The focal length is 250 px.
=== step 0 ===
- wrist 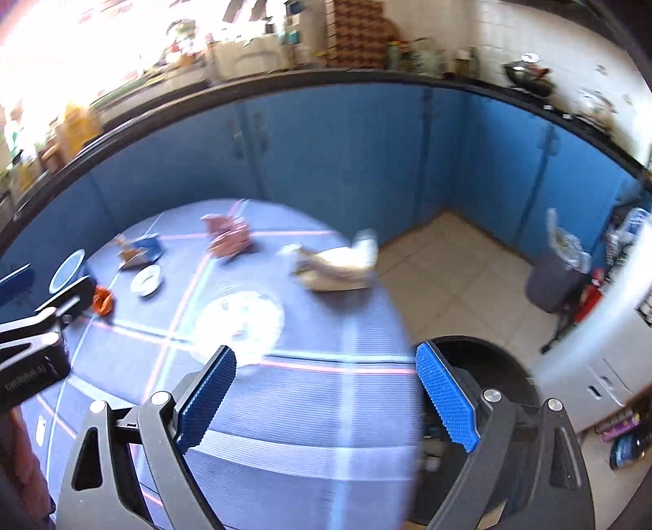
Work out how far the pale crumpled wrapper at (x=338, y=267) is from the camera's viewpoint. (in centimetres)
21.0

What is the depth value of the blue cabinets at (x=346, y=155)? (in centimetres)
70.8

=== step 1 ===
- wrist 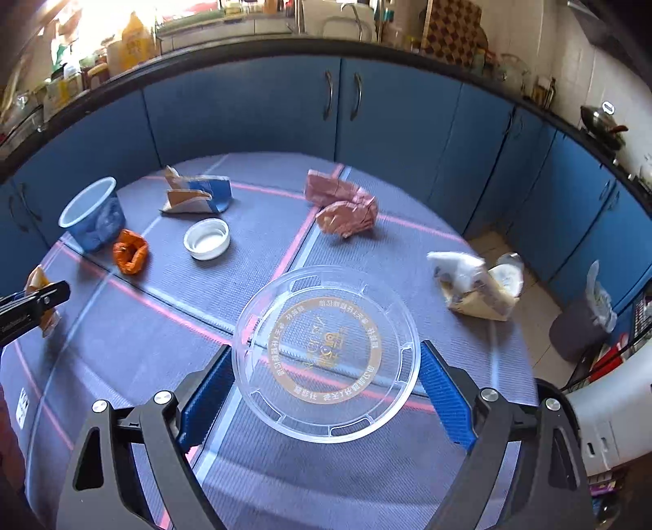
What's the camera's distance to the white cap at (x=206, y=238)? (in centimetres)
20.0

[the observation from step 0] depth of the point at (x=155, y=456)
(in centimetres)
4.1

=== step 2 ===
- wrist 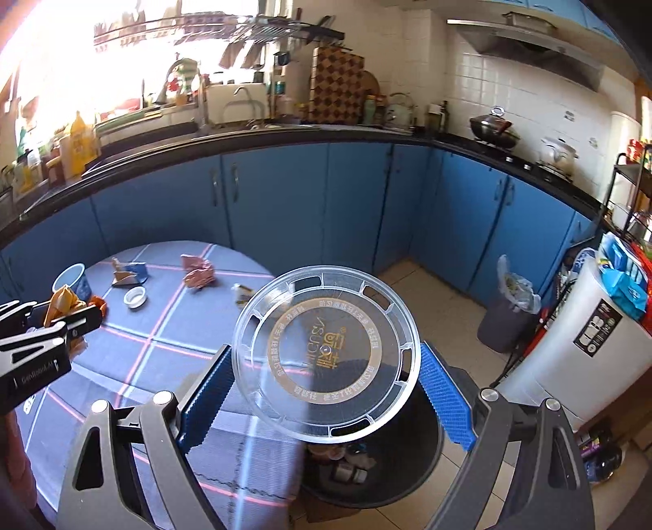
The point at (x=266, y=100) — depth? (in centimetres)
93.1

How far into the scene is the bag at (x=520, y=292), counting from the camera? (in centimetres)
86.4

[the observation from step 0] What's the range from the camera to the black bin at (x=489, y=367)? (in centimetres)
25.4

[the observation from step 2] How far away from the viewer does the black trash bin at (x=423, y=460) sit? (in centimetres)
26.5

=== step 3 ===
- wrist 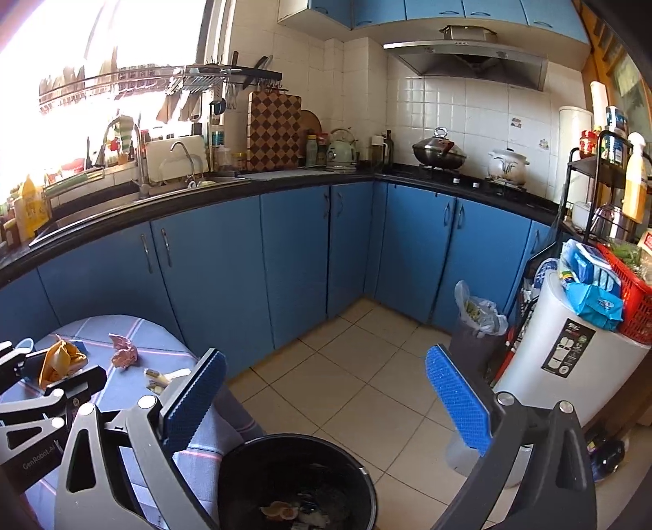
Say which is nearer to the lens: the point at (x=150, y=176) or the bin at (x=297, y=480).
bin at (x=297, y=480)

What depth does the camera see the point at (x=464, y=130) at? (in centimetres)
122.1

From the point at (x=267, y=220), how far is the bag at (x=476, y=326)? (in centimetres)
91.2

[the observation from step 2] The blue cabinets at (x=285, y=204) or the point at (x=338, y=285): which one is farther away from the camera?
blue cabinets at (x=285, y=204)

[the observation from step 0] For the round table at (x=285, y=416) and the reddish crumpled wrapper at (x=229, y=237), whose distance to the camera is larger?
reddish crumpled wrapper

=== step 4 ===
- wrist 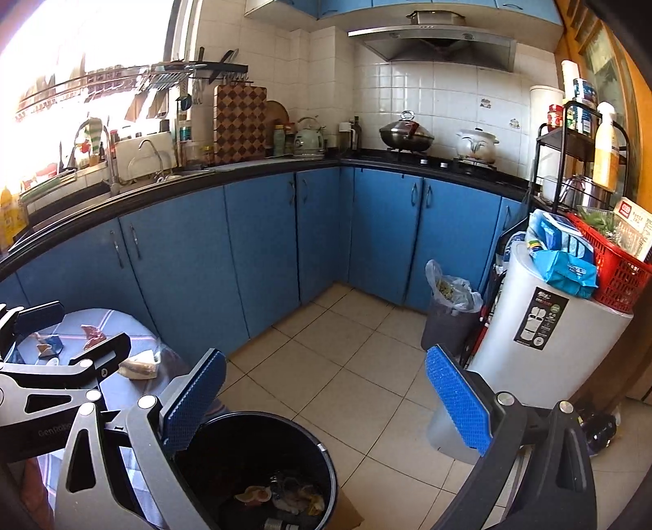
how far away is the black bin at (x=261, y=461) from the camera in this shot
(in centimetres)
37.9

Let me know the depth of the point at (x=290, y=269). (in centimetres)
119.5

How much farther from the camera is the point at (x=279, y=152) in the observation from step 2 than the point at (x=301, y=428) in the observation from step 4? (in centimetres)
38.8

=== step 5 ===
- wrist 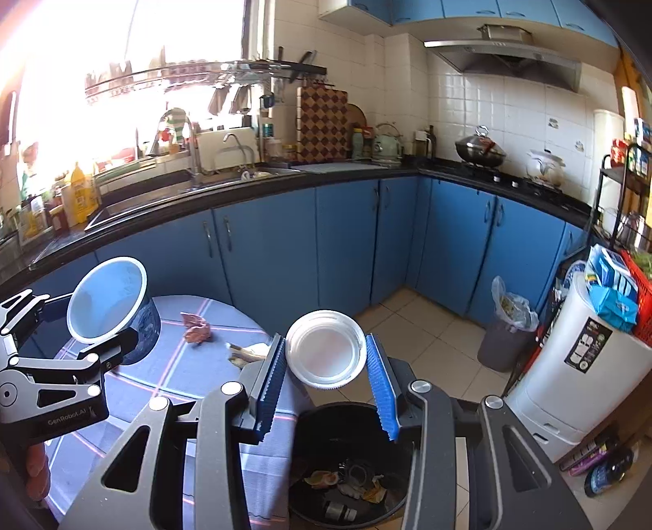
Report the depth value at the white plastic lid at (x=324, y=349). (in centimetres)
12.2

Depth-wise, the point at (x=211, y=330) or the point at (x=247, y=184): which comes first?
point at (x=211, y=330)

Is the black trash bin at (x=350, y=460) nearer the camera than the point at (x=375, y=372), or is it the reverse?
point at (x=375, y=372)

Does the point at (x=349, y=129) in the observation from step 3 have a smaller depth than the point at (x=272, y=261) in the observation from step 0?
No.

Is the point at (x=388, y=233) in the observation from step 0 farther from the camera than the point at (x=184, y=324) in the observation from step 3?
Yes.

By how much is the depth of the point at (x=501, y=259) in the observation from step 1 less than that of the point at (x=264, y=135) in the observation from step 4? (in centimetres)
101.1

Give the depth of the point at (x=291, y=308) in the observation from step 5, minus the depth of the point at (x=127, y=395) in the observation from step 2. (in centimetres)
81.0

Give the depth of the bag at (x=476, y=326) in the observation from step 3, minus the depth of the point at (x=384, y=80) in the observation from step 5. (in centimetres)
-47.4

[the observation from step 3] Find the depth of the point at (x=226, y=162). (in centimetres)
106.7

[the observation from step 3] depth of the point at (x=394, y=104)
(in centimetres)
145.8

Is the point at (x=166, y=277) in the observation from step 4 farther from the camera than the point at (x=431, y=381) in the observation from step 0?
Yes.

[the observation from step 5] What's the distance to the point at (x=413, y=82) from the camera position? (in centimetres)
124.6

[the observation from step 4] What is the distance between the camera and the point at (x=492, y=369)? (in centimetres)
47.2

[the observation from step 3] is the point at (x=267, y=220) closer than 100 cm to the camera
Yes.

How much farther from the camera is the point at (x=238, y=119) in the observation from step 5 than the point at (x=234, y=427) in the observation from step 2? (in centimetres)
82.4

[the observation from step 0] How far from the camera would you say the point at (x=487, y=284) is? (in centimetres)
96.9

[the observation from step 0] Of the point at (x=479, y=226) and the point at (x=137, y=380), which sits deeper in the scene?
point at (x=479, y=226)

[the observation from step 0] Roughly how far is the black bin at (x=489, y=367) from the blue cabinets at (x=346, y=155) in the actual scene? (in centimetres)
68.3

